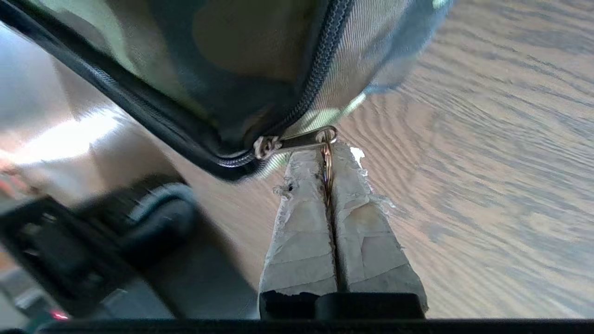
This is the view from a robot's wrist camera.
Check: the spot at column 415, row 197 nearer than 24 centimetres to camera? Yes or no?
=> No
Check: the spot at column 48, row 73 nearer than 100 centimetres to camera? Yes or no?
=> Yes
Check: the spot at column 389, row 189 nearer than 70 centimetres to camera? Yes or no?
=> Yes
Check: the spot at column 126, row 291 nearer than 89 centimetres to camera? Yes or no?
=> Yes
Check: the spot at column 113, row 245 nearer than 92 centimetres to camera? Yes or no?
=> Yes
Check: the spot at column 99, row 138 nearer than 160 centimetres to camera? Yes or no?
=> Yes
